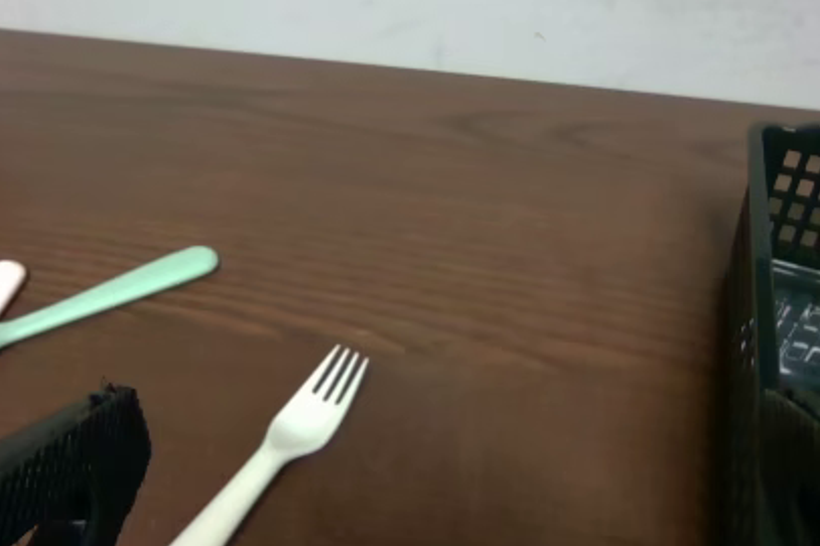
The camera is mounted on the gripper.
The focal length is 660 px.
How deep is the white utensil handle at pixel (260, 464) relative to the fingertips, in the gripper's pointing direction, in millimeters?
~115 millimeters.
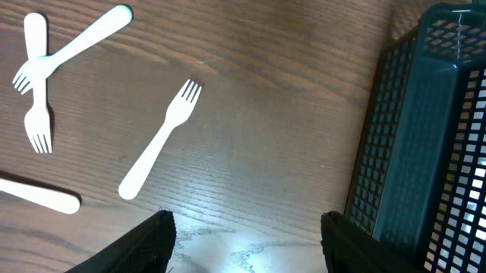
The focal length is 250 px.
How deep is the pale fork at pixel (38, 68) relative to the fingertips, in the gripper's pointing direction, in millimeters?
~210 millimeters.
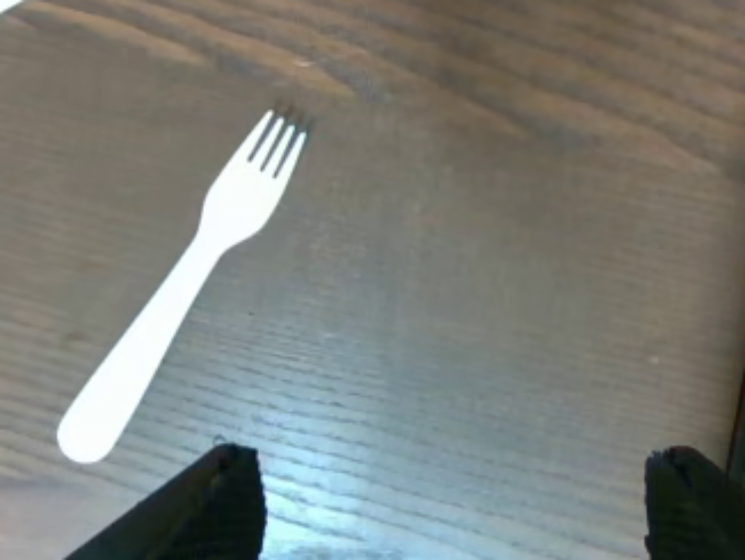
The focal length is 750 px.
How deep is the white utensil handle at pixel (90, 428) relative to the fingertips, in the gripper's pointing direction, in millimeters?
~162 millimeters.
